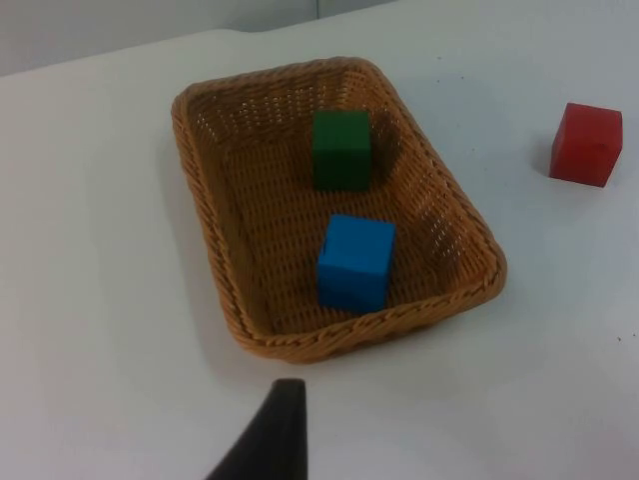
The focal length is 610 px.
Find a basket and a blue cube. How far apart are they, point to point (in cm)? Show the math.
Basket: pixel (243, 125), depth ≈ 57.4 cm
Blue cube: pixel (353, 262), depth ≈ 42.6 cm
Difference in the image plane ≈ 15.8 cm
Depth difference = 57.4 - 42.6 = 14.8 cm
Straight-line distance = √(difference in the image plane² + depth difference²) = √(15.8² + 14.8²) = 21.6 cm
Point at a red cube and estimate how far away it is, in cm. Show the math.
Position in the image: (589, 140)
Opposite edges: (580, 182), (595, 107)
Apparent size = √((595 - 580)² + (182 - 107)²) = 76 px
Actual size ≈ 6.7 cm
Depth = focal length × actual size / apparent size = 610 × 6.7 / 76 = 53.8 cm
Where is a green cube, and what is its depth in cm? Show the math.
Position in the image: (340, 132)
Opposite edges: (341, 111), (341, 189)
Apparent size = 189 - 111 = 78 px
Actual size ≈ 6.7 cm
Depth = focal length × actual size / apparent size = 610 × 6.7 / 78 = 52.4 cm
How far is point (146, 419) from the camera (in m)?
0.417
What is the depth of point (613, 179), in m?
0.564
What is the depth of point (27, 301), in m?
0.480
